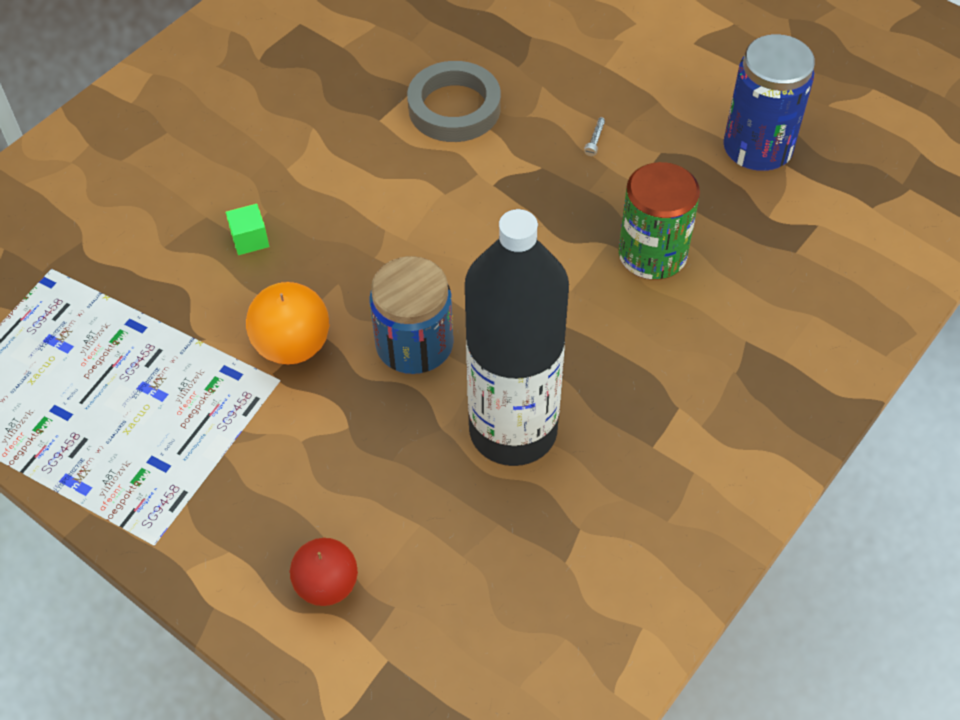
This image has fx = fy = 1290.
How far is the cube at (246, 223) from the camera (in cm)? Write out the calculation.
Actual span ≈ 4.7 cm
Edge pixels: (242, 207), (253, 250)
Span in pixels = √((253 − 242)² + (250 − 207)²) = 44 px
Depth = focal length × actual span / span in pixels = 1290 × 4.7 / 44 = 137.8 cm
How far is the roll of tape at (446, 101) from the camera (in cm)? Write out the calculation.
Actual span ≈ 10.6 cm
Edge pixels: (408, 101), (500, 101)
Span in pixels = 500 − 408 = 92 px
Depth = focal length × actual span / span in pixels = 1290 × 10.6 / 92 = 148.6 cm
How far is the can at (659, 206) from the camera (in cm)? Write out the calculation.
Actual span ≈ 12.4 cm
Edge pixels: (646, 278), (668, 163)
Span in pixels = √((668 − 646)² + (278 − 163)²) = 117 px
Depth = focal length × actual span / span in pixels = 1290 × 12.4 / 117 = 136.7 cm
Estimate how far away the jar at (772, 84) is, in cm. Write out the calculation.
Actual span ≈ 15.0 cm
Edge pixels: (750, 168), (786, 36)
Span in pixels = √((786 − 750)² + (168 − 36)²) = 137 px
Depth = focal length × actual span / span in pixels = 1290 × 15.0 / 137 = 141.2 cm
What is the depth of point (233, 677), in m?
1.140
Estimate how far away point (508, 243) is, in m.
1.021
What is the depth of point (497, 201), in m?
1.443
